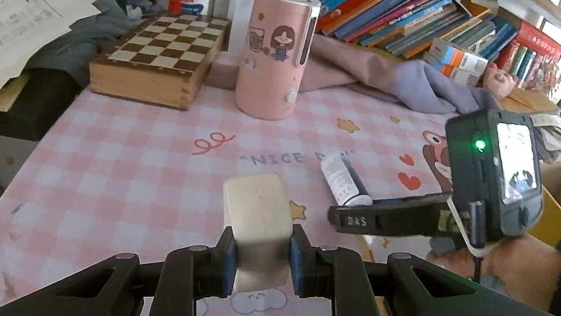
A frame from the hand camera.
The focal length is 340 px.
The span of the white rectangular block @ (x=258, y=219) from edge to edge is 2 centimetres.
The distance of the pink checked tablecloth @ (x=108, y=176) from the tube @ (x=340, y=180) is about 24 centimetres.
Measured from the camera, the closer of the white rectangular block @ (x=258, y=219) and the pink checked tablecloth @ (x=108, y=176) is the white rectangular block.
Measured along its longest side, the white rectangular block @ (x=258, y=219) is about 5 centimetres.
